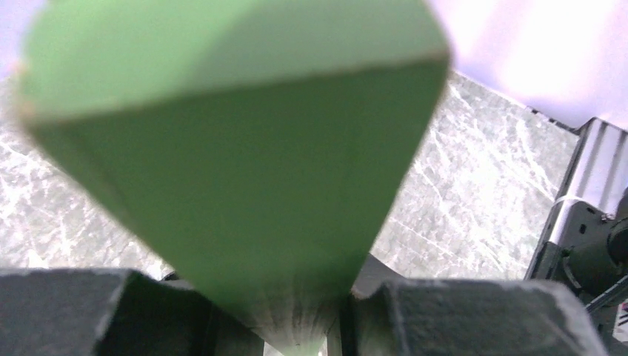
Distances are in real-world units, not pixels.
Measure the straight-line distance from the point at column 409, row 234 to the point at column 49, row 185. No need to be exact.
~426 mm

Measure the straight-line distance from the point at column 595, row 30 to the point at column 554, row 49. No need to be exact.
~49 mm

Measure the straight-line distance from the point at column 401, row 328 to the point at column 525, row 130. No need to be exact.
~562 mm

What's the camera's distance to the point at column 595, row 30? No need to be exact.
~440 mm

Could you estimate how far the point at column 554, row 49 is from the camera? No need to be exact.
~483 mm

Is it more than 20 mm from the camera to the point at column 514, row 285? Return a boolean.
true

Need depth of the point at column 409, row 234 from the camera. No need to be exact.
~376 mm

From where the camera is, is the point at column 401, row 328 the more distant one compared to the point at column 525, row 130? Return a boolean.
false

